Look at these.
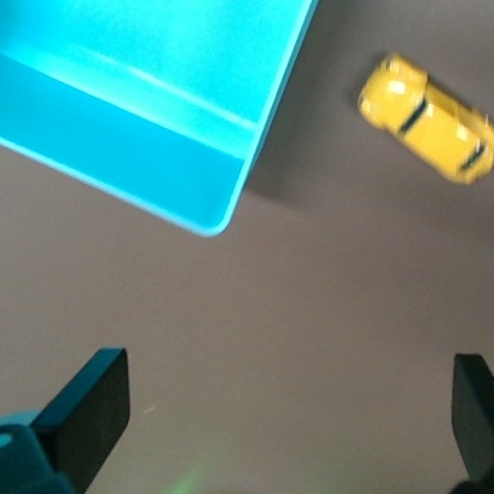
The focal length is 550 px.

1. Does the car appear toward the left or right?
right
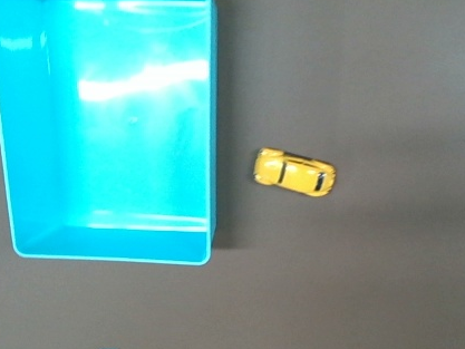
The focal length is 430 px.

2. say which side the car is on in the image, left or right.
right
